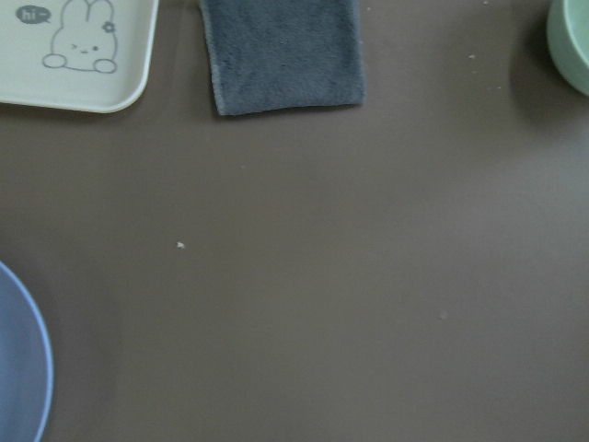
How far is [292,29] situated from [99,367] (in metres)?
0.31

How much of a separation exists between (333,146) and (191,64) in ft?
0.45

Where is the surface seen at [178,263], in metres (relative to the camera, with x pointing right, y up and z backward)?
(-0.094, -0.035, -0.341)

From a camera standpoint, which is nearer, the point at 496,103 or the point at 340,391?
the point at 340,391

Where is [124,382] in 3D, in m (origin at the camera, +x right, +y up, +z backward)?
(-0.133, -0.127, -0.331)

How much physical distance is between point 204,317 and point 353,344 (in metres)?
0.12

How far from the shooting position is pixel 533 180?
1.169 feet

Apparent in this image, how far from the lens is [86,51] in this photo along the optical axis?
352 millimetres

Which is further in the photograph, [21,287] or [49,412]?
[49,412]

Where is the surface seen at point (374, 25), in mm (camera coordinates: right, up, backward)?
(67, 166, -364)

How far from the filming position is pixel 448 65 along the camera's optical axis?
0.36 metres

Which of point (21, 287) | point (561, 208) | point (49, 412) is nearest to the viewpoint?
point (21, 287)

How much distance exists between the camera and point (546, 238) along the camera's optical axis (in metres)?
0.35

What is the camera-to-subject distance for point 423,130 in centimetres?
35.8

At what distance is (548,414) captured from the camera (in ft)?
1.11

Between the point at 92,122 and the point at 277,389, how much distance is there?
10.30 inches

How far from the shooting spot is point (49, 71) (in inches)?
13.74

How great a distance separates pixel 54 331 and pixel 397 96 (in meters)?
0.34

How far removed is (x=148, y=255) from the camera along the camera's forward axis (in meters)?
0.34

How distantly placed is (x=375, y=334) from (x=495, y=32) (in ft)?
0.91

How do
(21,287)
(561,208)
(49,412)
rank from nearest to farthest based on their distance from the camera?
(21,287)
(49,412)
(561,208)

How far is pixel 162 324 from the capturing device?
0.34m

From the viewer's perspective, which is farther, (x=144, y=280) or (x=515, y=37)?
(x=515, y=37)
